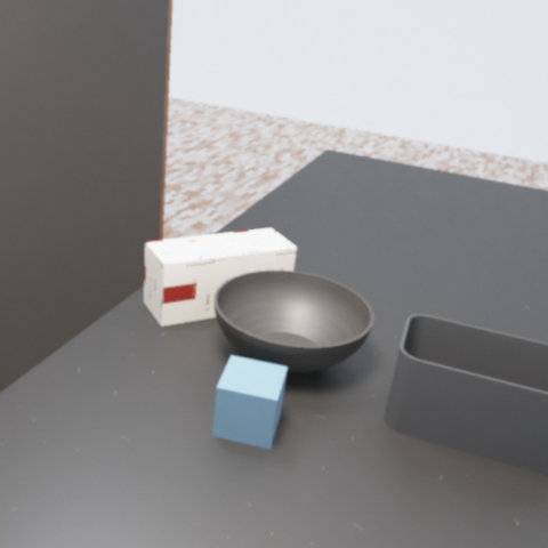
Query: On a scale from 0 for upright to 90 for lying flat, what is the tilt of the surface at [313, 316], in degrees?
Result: Approximately 48 degrees.
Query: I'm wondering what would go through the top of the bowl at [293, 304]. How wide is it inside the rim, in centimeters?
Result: Approximately 13 cm.
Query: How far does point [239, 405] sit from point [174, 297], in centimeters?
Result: Approximately 16 cm.
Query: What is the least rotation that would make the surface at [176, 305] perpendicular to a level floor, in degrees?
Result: Approximately 0 degrees.
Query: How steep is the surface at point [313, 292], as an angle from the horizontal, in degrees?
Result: Approximately 67 degrees.
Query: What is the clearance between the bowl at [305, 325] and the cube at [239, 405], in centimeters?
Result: Approximately 2 cm.
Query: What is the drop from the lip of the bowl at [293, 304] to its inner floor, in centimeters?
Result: Approximately 4 cm.
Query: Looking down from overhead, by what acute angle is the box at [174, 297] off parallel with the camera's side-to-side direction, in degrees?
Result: Approximately 30 degrees.
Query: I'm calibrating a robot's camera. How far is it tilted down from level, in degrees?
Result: Approximately 25 degrees.
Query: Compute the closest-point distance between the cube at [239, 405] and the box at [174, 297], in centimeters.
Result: Approximately 12 cm.
